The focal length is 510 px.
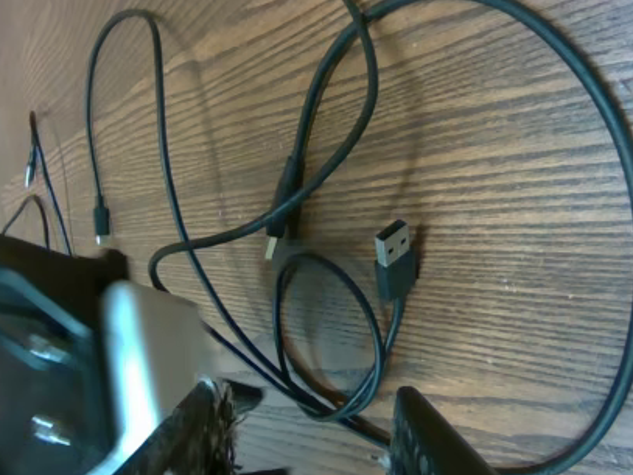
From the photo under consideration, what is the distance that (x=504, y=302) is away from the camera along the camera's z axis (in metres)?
0.164

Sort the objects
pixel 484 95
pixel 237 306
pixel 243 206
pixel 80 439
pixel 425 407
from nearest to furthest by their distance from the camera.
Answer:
pixel 425 407 → pixel 80 439 → pixel 484 95 → pixel 243 206 → pixel 237 306

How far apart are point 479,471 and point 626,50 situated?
11.2 cm

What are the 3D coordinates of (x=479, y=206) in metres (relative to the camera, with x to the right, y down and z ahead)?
(0.053, -0.010, 0.164)

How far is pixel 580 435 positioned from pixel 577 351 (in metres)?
0.027

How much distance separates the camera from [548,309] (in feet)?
0.502

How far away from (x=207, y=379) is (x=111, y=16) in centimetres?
32.5

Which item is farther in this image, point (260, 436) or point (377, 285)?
point (260, 436)

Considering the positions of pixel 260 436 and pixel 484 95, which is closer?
pixel 484 95

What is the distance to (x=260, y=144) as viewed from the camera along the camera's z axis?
0.813ft

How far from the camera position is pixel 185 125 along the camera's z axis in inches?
11.88

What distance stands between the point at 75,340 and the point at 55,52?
441 millimetres

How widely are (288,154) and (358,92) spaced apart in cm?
5.3

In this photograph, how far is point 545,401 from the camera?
0.526ft

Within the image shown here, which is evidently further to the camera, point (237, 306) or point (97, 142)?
point (97, 142)

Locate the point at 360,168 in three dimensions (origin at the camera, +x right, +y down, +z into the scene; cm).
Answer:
(1.7, -2.7, 20.1)

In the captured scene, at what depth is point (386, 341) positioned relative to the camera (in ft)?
0.671

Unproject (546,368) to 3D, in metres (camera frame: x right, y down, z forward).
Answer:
(0.072, 0.041, 0.157)

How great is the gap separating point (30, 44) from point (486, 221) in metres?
0.543

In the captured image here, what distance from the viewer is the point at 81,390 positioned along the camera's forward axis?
11.2 centimetres

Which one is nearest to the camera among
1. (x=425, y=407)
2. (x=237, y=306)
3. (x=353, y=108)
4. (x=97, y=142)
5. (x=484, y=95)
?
(x=425, y=407)

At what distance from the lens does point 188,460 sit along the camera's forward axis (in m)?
0.068

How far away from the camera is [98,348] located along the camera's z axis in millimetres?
113
